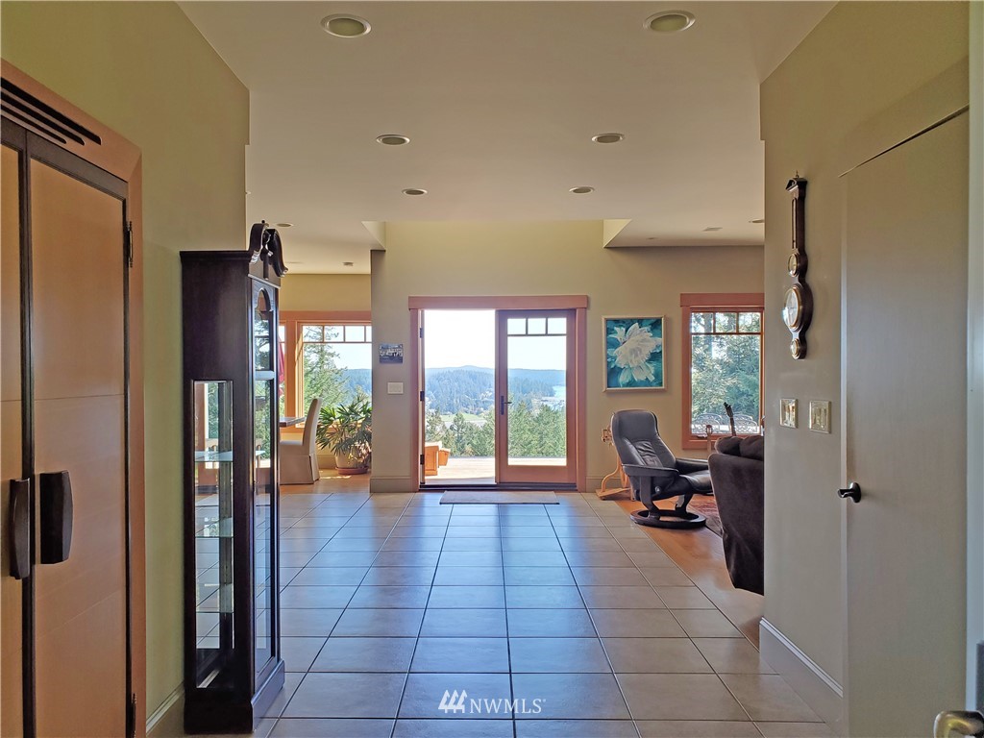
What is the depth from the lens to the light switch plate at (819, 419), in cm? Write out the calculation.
Opposite edges: (820, 400), (820, 433)
Physical size across the line of sight: about 13.2 cm
Size in pixels = 433 - 400 = 33 px
Focal length: about 740 px
Depth = focal length * physical size / size in pixels = 740 * 13.2 / 33 = 296.0 cm
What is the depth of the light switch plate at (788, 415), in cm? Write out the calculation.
Opposite edges: (789, 398), (789, 428)
Physical size across the line of sight: about 13.2 cm
Size in pixels = 428 - 398 = 30 px
Depth = focal length * physical size / size in pixels = 740 * 13.2 / 30 = 325.6 cm
